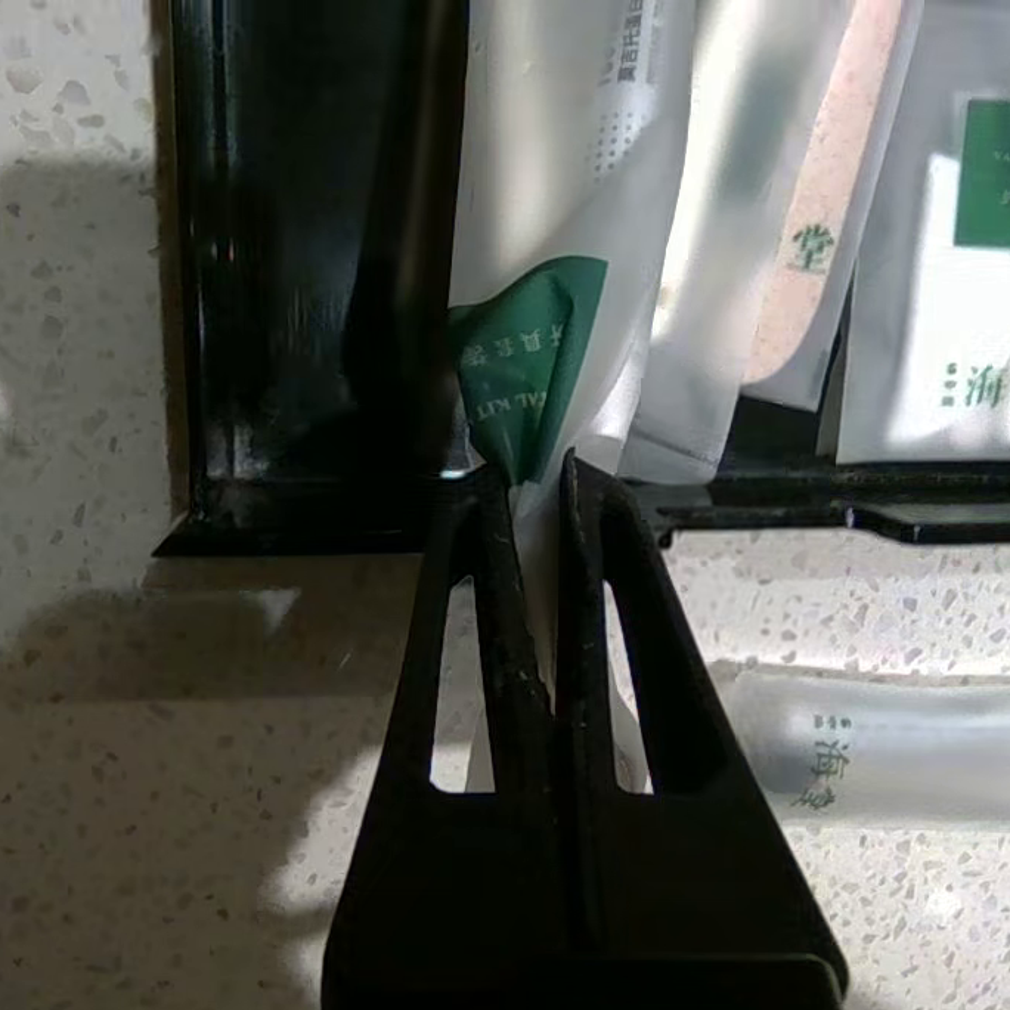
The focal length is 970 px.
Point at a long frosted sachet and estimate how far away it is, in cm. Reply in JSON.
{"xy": [542, 338], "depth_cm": 14.6}
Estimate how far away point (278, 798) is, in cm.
21.5
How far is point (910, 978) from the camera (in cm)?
24.6
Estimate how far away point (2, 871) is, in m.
0.210
